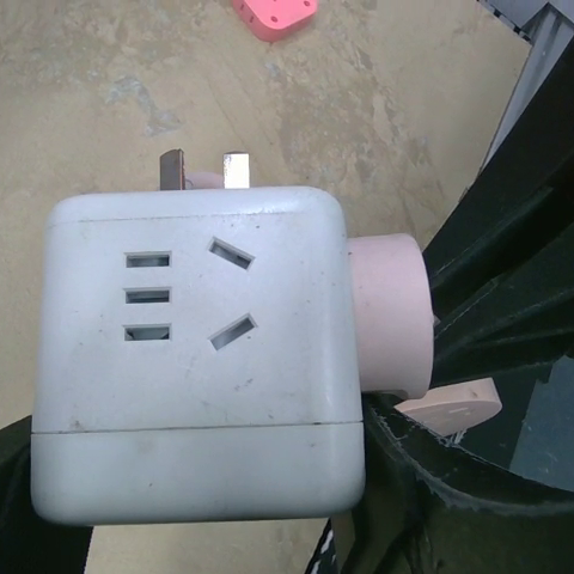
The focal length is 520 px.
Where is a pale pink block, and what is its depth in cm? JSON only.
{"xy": [385, 256], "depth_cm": 11.2}
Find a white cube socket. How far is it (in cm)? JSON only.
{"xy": [199, 417], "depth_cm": 8.8}
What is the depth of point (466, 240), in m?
0.15
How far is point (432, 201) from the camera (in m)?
0.44
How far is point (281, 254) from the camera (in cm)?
9.8
